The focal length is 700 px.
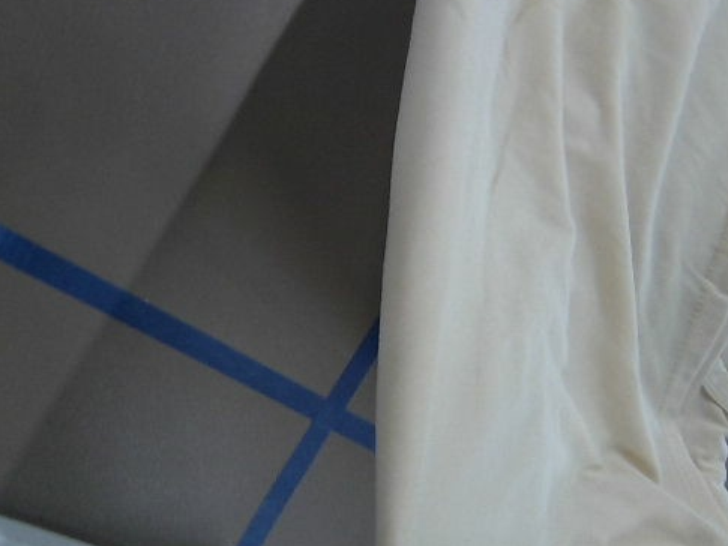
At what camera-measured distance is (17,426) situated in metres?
0.226

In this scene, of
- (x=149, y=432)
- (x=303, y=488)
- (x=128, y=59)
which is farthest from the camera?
(x=303, y=488)

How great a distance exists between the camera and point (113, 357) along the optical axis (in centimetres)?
23.6

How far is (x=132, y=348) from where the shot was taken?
9.36 inches

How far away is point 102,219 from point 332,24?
107 millimetres

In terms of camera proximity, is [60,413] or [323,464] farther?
[323,464]

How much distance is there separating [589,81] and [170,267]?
18.3cm

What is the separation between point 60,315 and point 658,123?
0.846 feet

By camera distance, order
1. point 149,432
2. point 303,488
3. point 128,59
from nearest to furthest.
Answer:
1. point 128,59
2. point 149,432
3. point 303,488

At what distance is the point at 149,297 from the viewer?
0.238m

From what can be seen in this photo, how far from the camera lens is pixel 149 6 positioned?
0.722 ft

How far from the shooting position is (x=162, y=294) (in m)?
0.240

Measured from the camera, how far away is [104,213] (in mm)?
227

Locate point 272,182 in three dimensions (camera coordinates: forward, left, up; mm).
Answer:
(251, 33, 33)

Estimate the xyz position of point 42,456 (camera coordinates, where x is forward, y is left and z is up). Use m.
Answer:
(0.232, 0.108, -0.062)

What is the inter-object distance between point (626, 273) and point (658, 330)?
0.046 meters

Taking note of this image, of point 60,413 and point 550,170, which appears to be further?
point 550,170

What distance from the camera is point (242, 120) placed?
0.242 meters

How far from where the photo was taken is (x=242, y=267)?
252 millimetres

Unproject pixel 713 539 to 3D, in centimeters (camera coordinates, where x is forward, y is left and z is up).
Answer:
(32.7, -15.8, -12.0)

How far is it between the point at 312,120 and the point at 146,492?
5.81 inches

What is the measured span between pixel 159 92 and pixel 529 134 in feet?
0.462
